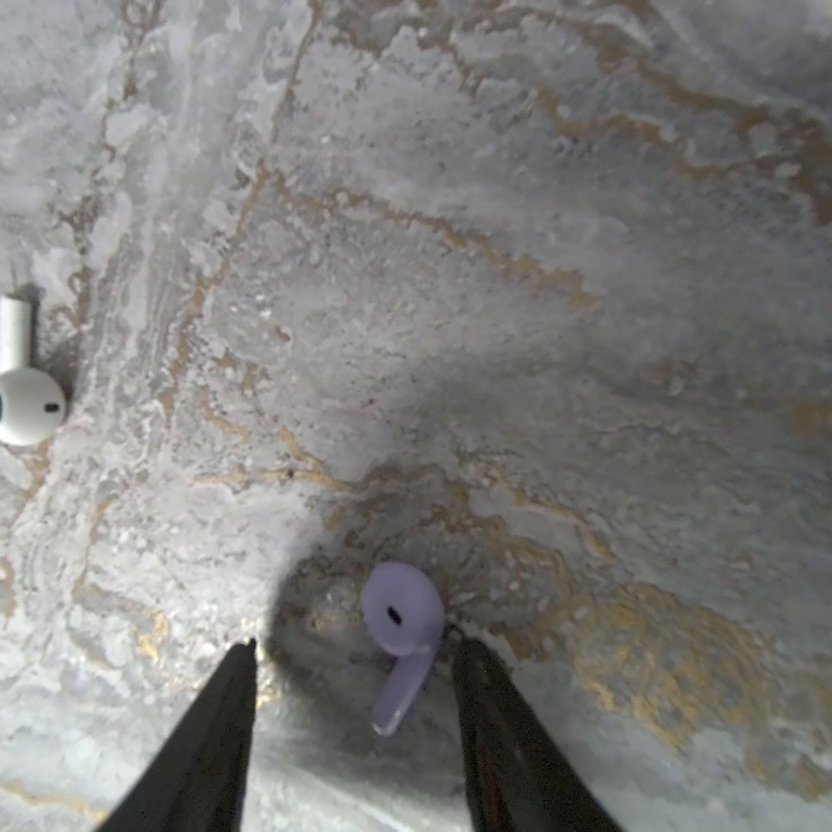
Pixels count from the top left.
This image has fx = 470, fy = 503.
Question: If you reflected this image in a mirror held along its bottom edge, would the reflection show the small lavender stemmed plastic earbud at column 401, row 599 to the left or right of the white stemmed earbud at column 27, row 403?
Answer: Right.

Question: If the photo were read like a map with north at the top, which of the white stemmed earbud at column 27, row 403 or the small lavender stemmed plastic earbud at column 401, row 599 would be further south?
Answer: The small lavender stemmed plastic earbud.

Question: Want the white stemmed earbud at column 27, row 403 closer to the image centre? Push it from which side, right or left?
Answer: Left.

Question: Which is safer from a crop that removes the bottom part of the photo, the small lavender stemmed plastic earbud at column 401, row 599 or the white stemmed earbud at column 27, row 403?
Answer: The white stemmed earbud.

